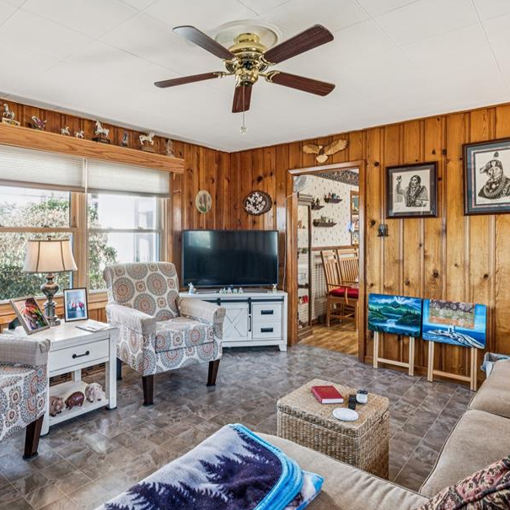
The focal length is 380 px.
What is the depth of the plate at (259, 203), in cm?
481.8
